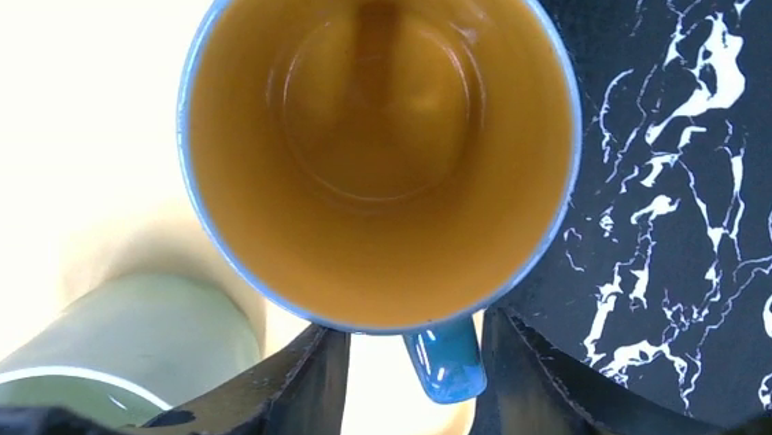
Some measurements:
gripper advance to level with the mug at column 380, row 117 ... 96 mm
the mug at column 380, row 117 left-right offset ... Left 16 mm
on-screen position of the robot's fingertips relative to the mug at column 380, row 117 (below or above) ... Below
